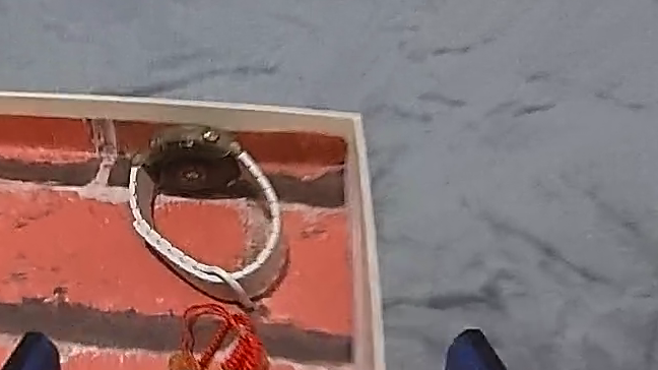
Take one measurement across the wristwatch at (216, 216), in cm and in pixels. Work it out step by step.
True size: about 7.8 cm
Endpoints: (148, 148), (278, 279)
Apparent size = sqrt((278 - 148)^2 + (279 - 148)^2) = 185 px
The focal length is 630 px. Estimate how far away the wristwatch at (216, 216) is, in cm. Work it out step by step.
Depth = focal length * true size / apparent size = 630 * 7.8 / 185 = 26.6 cm
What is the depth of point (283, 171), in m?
0.301
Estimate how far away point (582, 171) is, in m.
0.312
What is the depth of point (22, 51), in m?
0.365
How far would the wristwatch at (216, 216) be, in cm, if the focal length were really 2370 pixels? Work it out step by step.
Depth = focal length * true size / apparent size = 2370 * 7.8 / 185 = 99.9 cm
